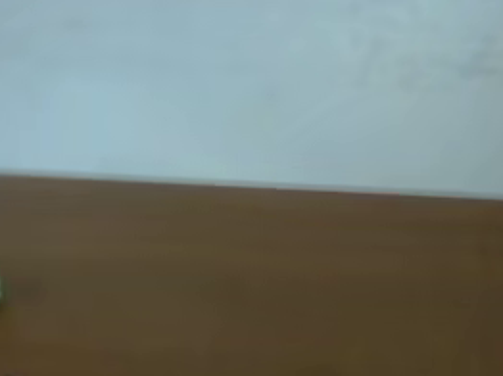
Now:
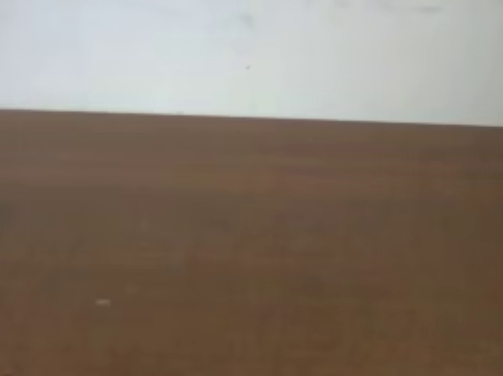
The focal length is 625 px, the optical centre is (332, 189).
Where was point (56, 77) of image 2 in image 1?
[87, 146]
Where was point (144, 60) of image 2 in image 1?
[172, 132]
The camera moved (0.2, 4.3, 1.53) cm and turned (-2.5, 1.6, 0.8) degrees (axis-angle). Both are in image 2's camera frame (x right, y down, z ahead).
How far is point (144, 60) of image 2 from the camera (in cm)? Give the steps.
In image 1: (172, 132)
Lens distortion: small
Corrected for the turn = (172, 132) rotated by (2.5, -1.6, -0.8) degrees = (151, 106)
Parallax in y = 106 - 60 = 46 px
Pixels from centre = 106 - 189 = -83 px
Depth = (focal length · move down - pixels from centre · move ahead) / parallax = (625 · 4.3 - (-83) · 1.53) / 46 = (2687.5 - (-126.99)) / 46 = 2814.49 / 46 = 61.2 cm
